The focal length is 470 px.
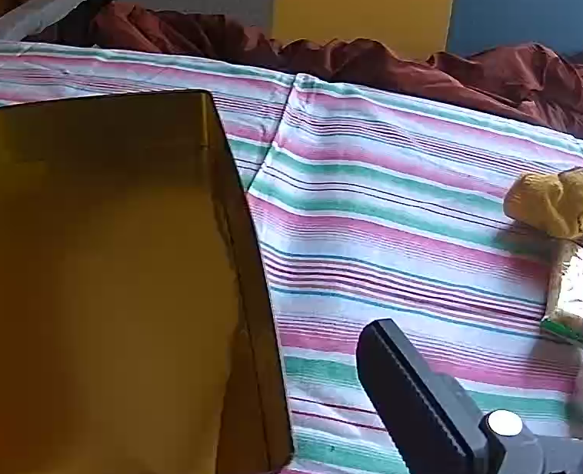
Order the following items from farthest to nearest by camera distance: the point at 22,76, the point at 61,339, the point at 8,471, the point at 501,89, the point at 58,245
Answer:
the point at 501,89 → the point at 22,76 → the point at 58,245 → the point at 61,339 → the point at 8,471

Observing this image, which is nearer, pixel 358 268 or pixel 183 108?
pixel 358 268

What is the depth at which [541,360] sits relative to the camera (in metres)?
0.263

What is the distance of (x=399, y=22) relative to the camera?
89.2cm

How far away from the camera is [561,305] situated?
0.269 metres

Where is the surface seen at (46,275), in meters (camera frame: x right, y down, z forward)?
(-0.146, 0.026, 0.259)

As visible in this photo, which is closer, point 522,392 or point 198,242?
point 522,392

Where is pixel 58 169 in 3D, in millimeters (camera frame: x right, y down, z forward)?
(-179, -51, 332)

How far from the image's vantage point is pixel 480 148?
1.410 feet

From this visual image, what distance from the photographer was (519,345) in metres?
0.269

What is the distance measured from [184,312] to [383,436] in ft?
0.419

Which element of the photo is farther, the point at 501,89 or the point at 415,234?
the point at 501,89

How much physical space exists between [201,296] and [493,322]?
0.601 ft

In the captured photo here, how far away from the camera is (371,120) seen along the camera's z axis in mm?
430

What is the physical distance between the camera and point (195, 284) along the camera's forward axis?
273 mm

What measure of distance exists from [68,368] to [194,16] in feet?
1.793

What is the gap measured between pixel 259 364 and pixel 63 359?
102mm

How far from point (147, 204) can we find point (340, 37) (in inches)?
29.63

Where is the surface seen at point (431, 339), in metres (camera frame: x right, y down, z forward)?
(0.083, 0.060, 0.264)

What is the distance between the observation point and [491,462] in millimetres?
71

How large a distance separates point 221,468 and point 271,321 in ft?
0.244

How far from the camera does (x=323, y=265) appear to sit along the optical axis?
0.296 meters

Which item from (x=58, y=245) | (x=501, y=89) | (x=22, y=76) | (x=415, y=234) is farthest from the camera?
(x=501, y=89)
